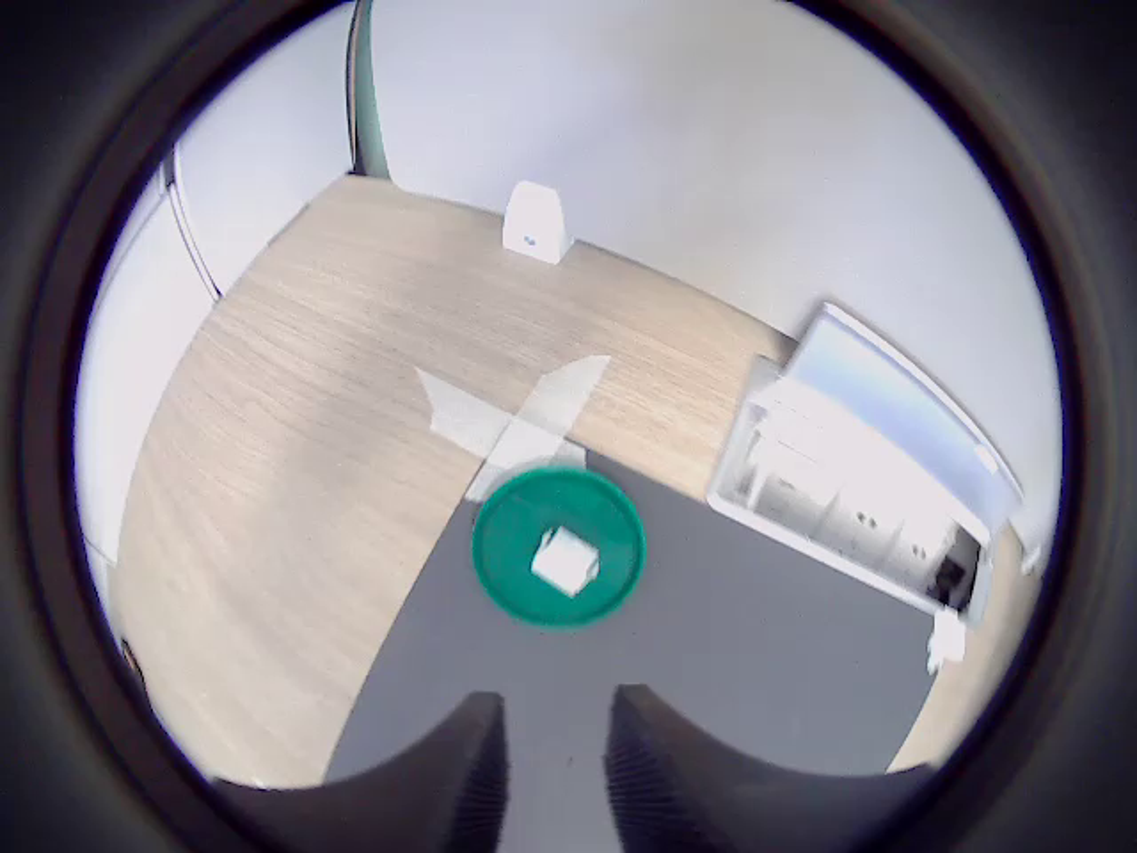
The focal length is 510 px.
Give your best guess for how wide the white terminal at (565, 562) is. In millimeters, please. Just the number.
29
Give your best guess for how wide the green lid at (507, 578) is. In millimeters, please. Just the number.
87
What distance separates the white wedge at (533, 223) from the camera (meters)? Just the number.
0.304
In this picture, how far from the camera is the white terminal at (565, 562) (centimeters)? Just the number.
23.9
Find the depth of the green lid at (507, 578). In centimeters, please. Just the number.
24.3
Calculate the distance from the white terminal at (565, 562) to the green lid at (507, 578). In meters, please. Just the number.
0.031
